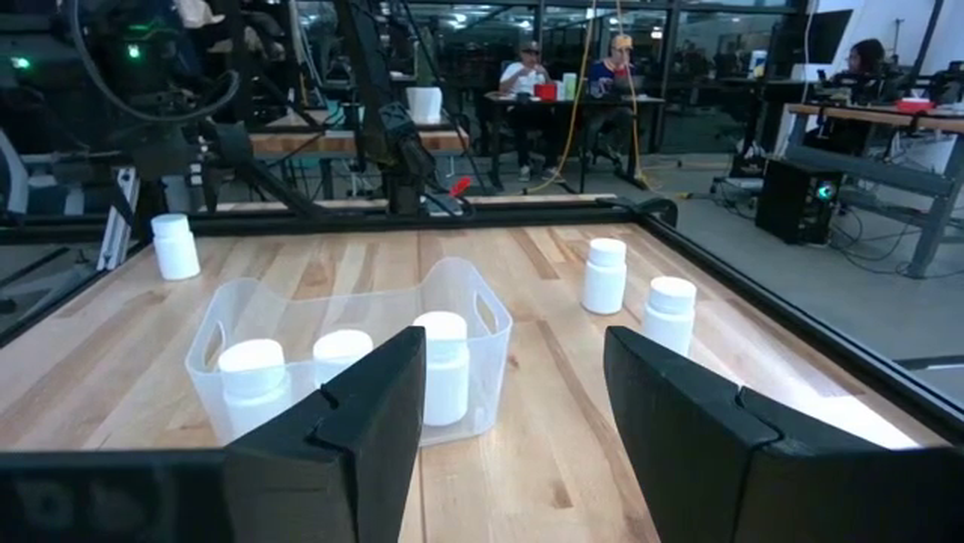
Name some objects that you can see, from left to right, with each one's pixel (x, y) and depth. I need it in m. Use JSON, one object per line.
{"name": "wooden workbench", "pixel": [106, 370], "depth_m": 0.403}
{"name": "white plastic bottle", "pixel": [173, 240], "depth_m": 0.555}
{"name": "clear plastic bin", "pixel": [240, 309], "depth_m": 0.382}
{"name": "white plastic bottle", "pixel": [256, 382], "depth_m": 0.285}
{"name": "white plastic bottle", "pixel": [335, 352], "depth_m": 0.302}
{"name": "white plastic bottle", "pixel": [448, 353], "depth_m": 0.311}
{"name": "white plastic bottle", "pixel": [606, 267], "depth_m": 0.489}
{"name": "white plastic bottle", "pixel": [669, 309], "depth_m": 0.394}
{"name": "black computer tower", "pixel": [796, 204], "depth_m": 3.106}
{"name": "wooden workbench", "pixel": [886, 115], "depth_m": 2.663}
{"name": "red bowl", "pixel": [904, 106], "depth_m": 2.807}

